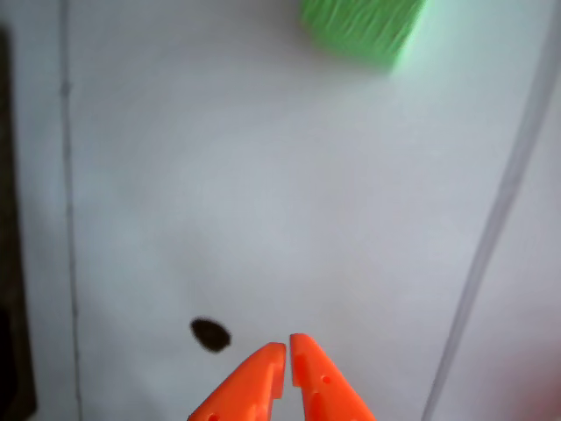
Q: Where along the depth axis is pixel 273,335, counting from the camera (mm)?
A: 194
